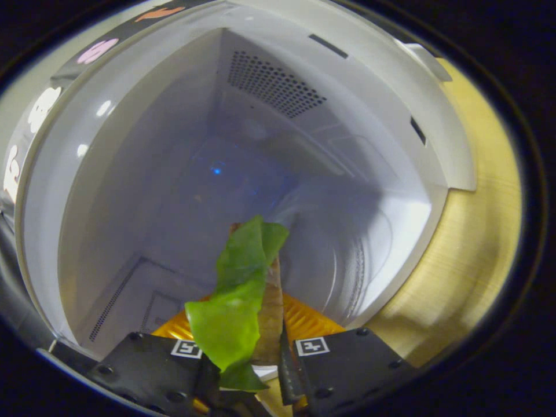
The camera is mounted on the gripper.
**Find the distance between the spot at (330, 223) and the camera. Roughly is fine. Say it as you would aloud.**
Twenty-one centimetres

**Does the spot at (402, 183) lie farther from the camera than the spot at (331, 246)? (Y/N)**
N

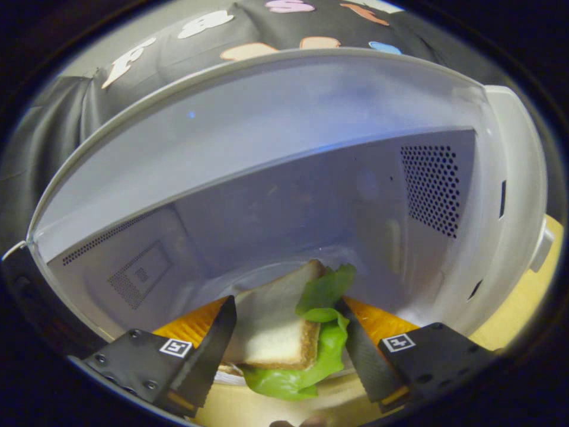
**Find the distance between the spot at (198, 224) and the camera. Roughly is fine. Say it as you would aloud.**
Thirty-one centimetres

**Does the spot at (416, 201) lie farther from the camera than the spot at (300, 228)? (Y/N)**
N

